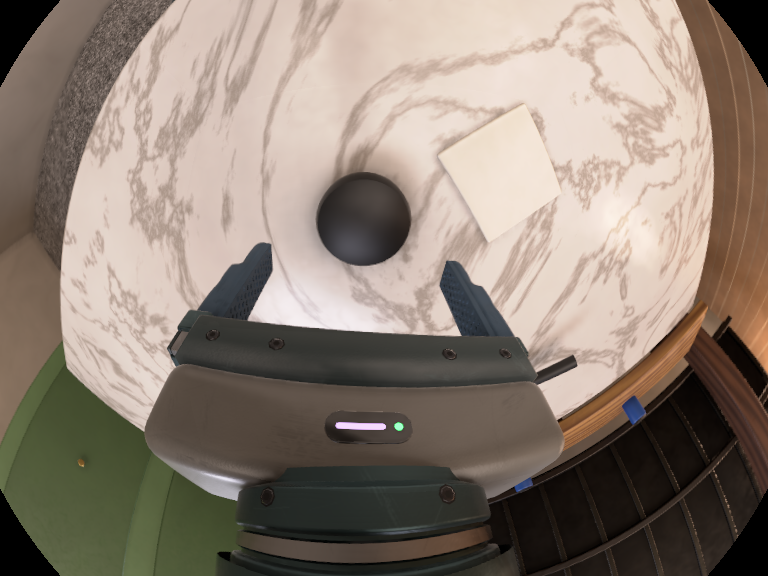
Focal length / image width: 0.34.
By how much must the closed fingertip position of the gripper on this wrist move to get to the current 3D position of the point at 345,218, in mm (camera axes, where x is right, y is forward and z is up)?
(-16, 44, 42)

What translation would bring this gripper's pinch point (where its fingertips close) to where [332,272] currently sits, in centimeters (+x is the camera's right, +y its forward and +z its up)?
(-3.8, 10.9, 0.2)

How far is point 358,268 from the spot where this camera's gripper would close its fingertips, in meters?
0.110

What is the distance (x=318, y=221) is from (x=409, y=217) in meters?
0.078

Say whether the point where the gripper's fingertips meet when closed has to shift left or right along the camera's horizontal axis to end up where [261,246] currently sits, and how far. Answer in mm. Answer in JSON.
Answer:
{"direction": "left", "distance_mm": 57}

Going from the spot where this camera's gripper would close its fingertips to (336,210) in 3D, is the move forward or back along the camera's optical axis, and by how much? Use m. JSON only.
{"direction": "forward", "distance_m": 0.041}

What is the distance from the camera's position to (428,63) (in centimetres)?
16.4

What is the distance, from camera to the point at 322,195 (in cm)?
22.6

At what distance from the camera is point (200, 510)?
76.9cm

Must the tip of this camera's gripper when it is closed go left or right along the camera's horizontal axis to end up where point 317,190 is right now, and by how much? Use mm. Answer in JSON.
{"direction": "left", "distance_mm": 45}

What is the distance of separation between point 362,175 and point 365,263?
7.9 centimetres

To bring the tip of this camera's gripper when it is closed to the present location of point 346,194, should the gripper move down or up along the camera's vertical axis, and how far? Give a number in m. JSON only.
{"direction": "up", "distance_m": 0.060}

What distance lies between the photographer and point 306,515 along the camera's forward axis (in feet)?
0.095

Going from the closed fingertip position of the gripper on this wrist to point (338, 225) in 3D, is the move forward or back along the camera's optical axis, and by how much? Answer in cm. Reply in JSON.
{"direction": "forward", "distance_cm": 4.7}

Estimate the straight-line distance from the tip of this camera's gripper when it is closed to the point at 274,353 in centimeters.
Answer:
10.4

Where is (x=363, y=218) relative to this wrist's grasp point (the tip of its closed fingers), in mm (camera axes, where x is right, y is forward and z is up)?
(-1, 45, 42)

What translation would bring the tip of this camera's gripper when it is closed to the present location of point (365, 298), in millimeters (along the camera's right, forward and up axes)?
(-5, 130, -27)

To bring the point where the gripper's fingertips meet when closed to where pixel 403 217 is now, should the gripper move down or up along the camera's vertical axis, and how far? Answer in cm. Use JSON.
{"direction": "up", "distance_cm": 4.5}

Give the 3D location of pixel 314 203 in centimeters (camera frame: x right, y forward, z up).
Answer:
(-6.5, 22.9, 7.9)

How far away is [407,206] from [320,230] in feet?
0.254
